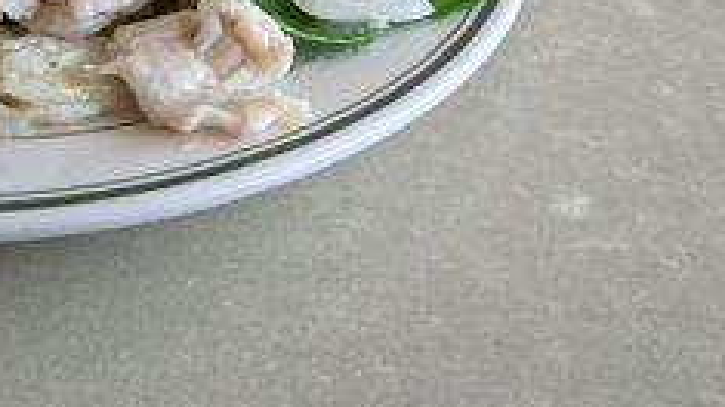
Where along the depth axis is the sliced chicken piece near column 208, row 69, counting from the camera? Approximately 477 millimetres.
